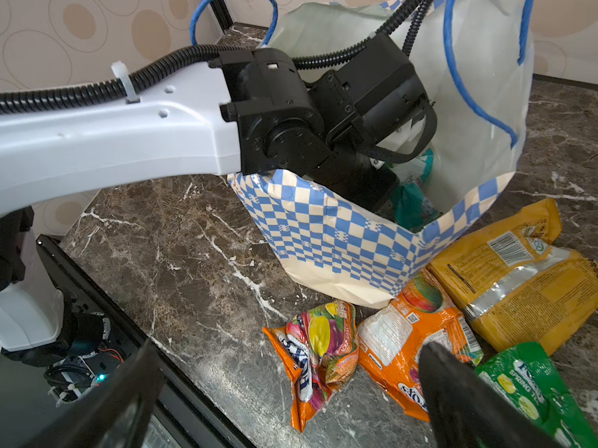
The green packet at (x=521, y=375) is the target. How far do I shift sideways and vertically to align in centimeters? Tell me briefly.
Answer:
The move is 24.9 centimeters to the right and 19.3 centimeters down.
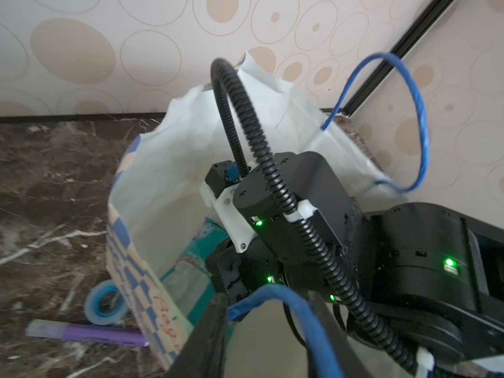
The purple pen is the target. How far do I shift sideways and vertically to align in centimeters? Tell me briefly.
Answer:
The move is 26.0 centimeters to the left and 17.6 centimeters down.
